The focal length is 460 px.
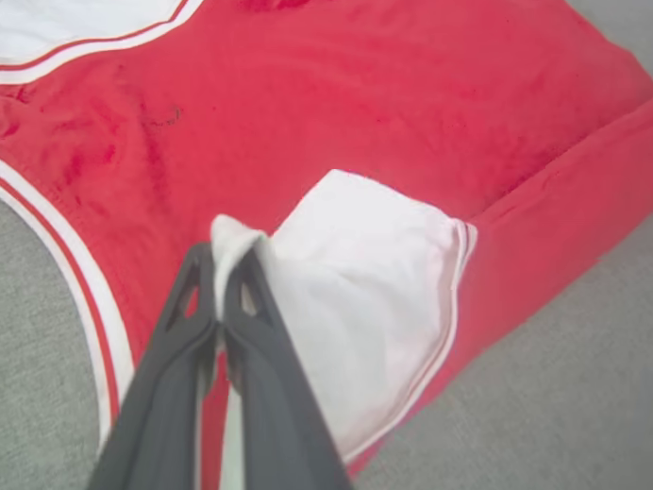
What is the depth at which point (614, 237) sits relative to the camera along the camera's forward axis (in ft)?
0.961

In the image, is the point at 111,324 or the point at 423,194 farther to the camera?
the point at 423,194

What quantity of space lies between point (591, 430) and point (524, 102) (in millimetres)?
203

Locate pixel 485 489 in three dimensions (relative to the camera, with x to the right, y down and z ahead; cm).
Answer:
(6.5, 10.1, 20.9)

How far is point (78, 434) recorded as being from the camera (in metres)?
0.166

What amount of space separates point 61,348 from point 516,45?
36.4 centimetres

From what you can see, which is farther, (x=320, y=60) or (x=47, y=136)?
(x=320, y=60)

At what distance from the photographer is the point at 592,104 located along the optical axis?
34.6cm

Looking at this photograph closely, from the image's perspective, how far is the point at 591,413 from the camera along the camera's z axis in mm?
242

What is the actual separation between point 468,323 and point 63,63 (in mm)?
261

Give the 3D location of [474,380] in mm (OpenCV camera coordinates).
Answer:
(66, 61, 228)

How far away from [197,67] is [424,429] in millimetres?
232

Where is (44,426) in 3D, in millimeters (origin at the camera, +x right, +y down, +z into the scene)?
(-107, 70, 163)

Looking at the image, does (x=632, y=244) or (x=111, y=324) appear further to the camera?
(x=632, y=244)

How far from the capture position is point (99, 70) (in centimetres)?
24.9

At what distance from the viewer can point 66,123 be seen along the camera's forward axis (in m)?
0.224

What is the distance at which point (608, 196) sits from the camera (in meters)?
0.288

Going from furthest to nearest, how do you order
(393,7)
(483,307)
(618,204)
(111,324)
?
(393,7), (618,204), (483,307), (111,324)

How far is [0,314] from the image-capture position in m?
0.176

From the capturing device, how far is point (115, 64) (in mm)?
255

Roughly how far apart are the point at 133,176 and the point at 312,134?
10.5cm

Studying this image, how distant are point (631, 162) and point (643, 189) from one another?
0.019 meters

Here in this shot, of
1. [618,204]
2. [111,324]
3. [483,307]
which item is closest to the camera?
[111,324]
